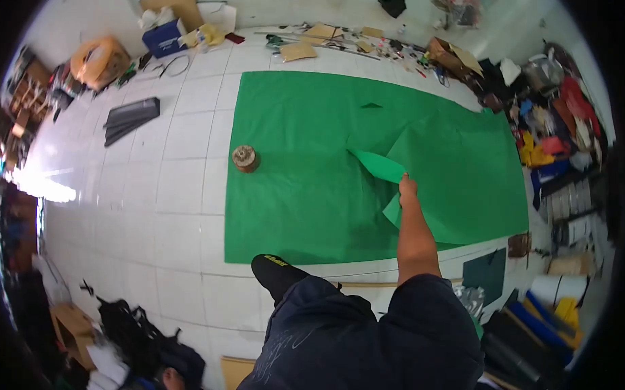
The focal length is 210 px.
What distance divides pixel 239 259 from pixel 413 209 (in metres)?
1.059

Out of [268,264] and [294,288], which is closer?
[294,288]

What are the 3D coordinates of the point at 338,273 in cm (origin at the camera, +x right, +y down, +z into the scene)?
(16.0, 47.1, 118.2)

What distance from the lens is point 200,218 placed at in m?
1.228

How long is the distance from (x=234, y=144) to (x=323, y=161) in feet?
2.056

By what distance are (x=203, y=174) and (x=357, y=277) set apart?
1.183 m

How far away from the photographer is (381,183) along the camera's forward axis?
145.9 centimetres

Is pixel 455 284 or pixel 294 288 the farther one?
pixel 455 284

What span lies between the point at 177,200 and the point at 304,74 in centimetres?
140.2

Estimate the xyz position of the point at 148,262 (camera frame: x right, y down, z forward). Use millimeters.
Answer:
(-1207, 509, 1124)

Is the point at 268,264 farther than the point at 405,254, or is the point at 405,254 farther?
the point at 268,264

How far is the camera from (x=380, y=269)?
4.195ft

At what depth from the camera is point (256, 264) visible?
758mm

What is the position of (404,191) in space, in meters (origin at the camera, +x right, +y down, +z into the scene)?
(0.264, -0.011, 0.558)

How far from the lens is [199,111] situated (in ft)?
4.450

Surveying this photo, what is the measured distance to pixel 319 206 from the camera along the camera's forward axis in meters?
1.299

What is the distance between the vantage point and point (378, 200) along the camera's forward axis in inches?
55.73

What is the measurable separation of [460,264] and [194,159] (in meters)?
2.251

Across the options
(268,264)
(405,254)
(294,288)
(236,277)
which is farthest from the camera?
(236,277)

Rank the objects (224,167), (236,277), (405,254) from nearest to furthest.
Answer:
1. (405,254)
2. (236,277)
3. (224,167)

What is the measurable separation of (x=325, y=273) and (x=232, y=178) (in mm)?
842

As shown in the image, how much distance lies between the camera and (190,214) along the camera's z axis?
120.9 cm

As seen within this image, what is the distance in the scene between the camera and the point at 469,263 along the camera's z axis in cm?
126.6
